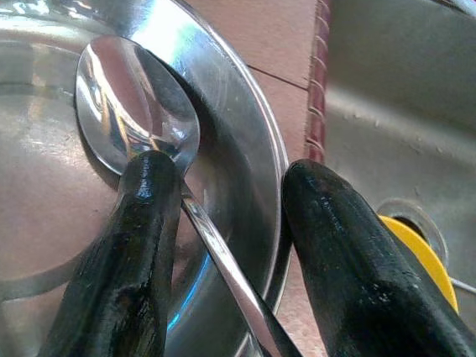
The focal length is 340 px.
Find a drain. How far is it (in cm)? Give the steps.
Pixel: (410, 213)
Edges: (386, 200), (446, 247)
Size in pixels = √((446 − 386)² + (247 − 200)²) = 76 px
Physical size ≈ 8.2 cm
Distance from the camera = focal length × physical size ÷ size in pixels = 340 × 8.2 ÷ 76 = 36.7 cm
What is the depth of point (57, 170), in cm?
11.9
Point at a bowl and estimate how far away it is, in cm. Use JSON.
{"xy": [36, 195], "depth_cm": 11.2}
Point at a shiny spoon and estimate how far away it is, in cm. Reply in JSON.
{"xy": [135, 109], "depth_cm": 12.1}
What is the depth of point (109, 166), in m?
0.120
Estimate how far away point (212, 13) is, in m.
0.183
